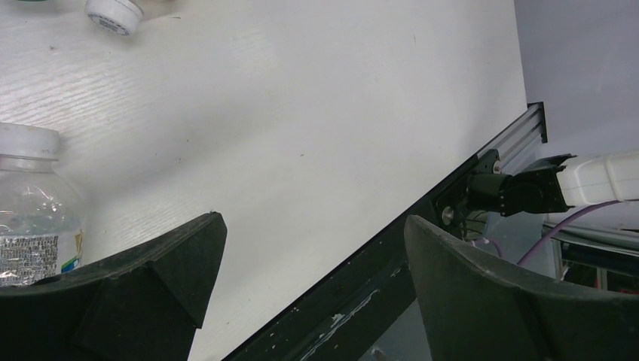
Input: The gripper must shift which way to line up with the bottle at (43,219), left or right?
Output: left
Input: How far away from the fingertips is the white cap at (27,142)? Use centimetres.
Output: approx. 17.8 centimetres
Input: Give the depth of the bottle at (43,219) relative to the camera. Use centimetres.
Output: approx. 18.7 centimetres
